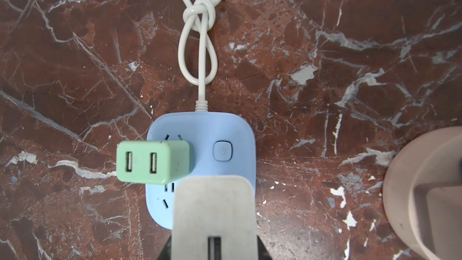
The maximum extent of the green plug at 154,162 is roughly 5 centimeters.
